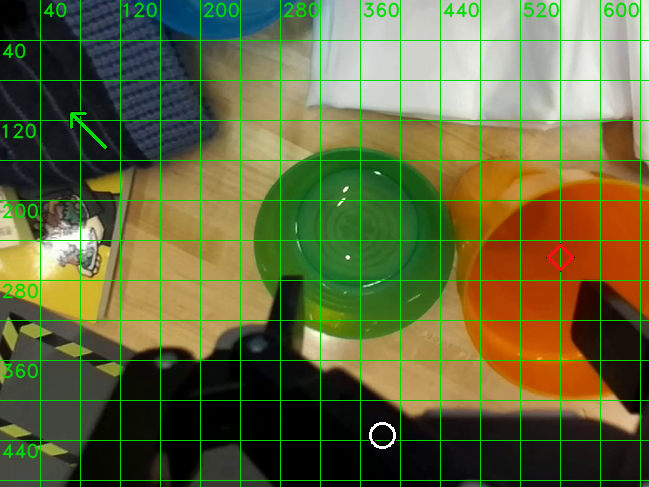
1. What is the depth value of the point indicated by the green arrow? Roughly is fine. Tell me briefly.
Close to 311mm.
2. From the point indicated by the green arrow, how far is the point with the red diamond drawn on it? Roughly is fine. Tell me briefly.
approx 307mm
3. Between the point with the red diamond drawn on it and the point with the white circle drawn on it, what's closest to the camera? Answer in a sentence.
The point with the white circle drawn on it.
